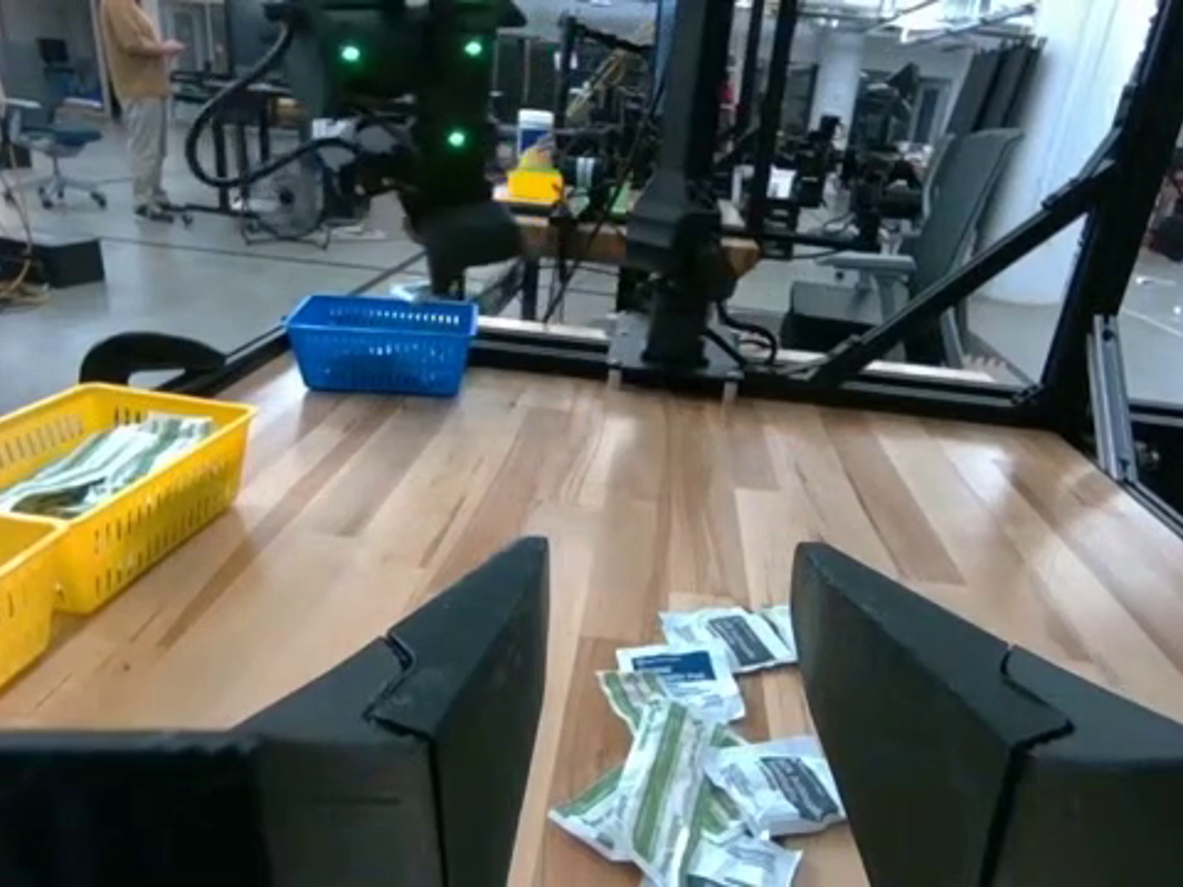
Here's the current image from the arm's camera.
Q1. Please tell me how long the blue bin is. Report lengths in m. Leave out the unit.
A1. 0.140

Q2. What's the camera's distance to the blue bin (m)? Leave out the unit.
A2. 0.659

Q3. Find the depth of the green-white strip packet seen at <664, 767>. Report lengths in m. Leave out the unit.
A3. 0.311

